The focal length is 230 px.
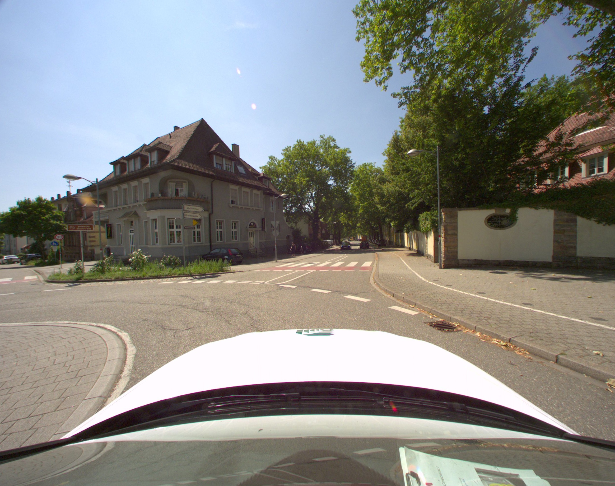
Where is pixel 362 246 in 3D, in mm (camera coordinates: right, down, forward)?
(9501, 841, 42749)

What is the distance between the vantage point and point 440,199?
13.1 m

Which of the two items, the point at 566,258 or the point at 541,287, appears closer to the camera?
the point at 541,287

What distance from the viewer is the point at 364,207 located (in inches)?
1660

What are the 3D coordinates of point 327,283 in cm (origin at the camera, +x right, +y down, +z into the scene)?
(57, 153, 853)

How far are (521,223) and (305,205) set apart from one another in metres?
34.5

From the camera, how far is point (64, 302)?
23.6 feet

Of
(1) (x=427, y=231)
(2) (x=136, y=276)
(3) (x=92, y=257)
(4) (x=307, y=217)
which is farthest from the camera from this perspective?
(4) (x=307, y=217)

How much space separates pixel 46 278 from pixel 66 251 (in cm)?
3034

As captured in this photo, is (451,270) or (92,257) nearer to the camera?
(451,270)

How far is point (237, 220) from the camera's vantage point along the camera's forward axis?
25265 mm

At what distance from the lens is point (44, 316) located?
5.82 metres

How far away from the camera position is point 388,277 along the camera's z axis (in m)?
8.76

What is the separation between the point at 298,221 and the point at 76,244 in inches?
1287

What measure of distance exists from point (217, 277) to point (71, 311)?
6239mm

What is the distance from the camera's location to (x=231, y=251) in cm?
1867

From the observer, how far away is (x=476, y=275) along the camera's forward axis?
845 centimetres

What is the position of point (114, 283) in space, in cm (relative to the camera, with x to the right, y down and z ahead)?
(-927, 193, 1079)

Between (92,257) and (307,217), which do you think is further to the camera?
(307,217)

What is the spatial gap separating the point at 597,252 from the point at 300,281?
1110 cm

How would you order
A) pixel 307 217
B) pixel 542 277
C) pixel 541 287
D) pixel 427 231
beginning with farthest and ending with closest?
pixel 307 217 → pixel 427 231 → pixel 542 277 → pixel 541 287

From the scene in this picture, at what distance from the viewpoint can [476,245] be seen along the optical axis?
420 inches

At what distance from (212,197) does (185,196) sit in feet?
7.95
